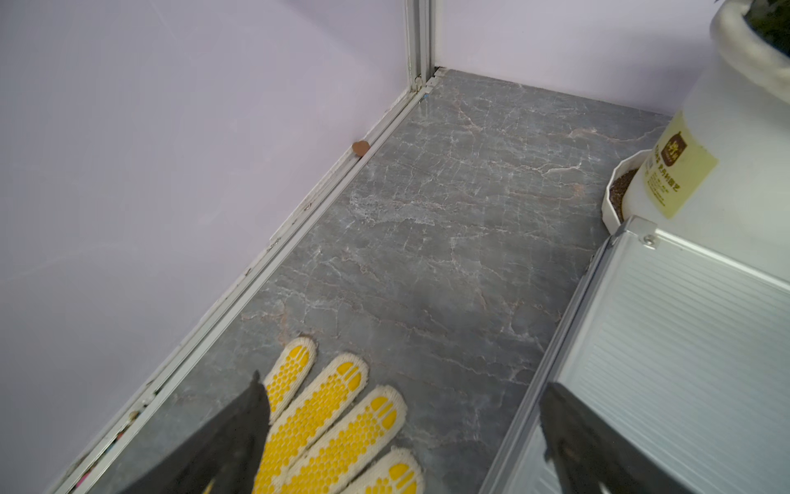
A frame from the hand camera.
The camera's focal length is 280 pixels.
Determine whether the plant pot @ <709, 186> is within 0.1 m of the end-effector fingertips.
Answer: no
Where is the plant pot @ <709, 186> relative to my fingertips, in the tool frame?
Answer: 0.194 m to the right, 0.040 m up and 0.106 m forward
